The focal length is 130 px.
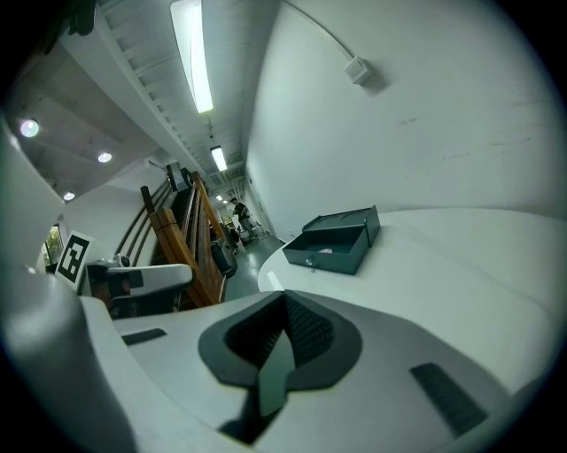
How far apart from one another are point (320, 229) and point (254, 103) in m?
1.700

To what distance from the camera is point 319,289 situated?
267 mm

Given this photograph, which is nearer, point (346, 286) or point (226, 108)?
point (346, 286)

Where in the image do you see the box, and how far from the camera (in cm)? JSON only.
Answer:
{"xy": [337, 240], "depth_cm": 40.8}

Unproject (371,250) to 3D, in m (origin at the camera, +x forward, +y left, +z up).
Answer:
(0.312, -0.236, -0.069)

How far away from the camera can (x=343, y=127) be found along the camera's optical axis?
530 millimetres

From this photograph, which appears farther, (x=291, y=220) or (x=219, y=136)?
(x=219, y=136)

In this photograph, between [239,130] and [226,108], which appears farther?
[239,130]

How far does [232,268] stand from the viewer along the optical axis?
93.57 inches

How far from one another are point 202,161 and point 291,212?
106.35 inches

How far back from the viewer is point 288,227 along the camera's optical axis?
7.019 ft

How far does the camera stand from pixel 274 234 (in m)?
3.674

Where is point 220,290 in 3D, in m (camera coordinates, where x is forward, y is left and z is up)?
(1.681, 0.888, -0.936)

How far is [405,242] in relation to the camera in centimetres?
26.6

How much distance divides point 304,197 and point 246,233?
3334 millimetres

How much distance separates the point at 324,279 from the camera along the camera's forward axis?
29.4cm

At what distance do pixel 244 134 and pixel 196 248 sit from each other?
222.0 centimetres

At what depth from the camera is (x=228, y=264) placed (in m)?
2.317
